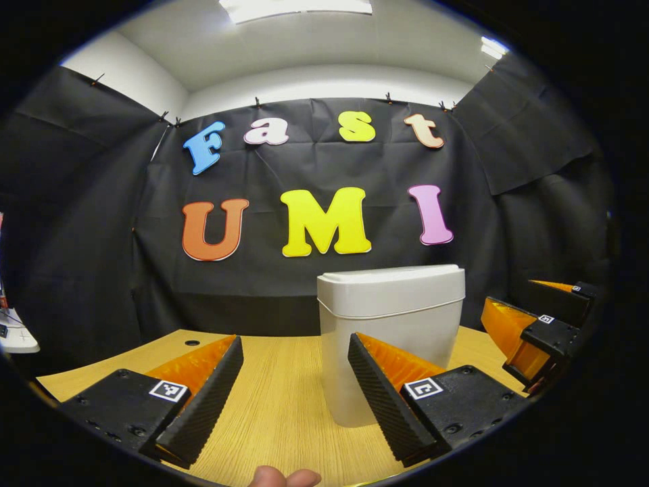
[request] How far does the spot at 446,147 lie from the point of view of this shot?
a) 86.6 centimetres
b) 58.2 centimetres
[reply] a) 86.6 centimetres
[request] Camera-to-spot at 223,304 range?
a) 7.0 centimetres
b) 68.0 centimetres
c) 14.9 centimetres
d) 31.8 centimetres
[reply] b) 68.0 centimetres
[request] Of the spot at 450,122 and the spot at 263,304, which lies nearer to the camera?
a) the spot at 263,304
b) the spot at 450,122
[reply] a) the spot at 263,304
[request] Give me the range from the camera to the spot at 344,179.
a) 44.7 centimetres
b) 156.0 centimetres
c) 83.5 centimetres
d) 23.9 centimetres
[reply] c) 83.5 centimetres
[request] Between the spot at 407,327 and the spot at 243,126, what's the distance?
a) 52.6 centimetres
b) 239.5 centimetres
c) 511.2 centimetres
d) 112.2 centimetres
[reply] d) 112.2 centimetres
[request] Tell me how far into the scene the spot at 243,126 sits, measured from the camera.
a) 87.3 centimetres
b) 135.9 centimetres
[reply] a) 87.3 centimetres
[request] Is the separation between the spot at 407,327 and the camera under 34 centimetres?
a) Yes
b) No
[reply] a) Yes
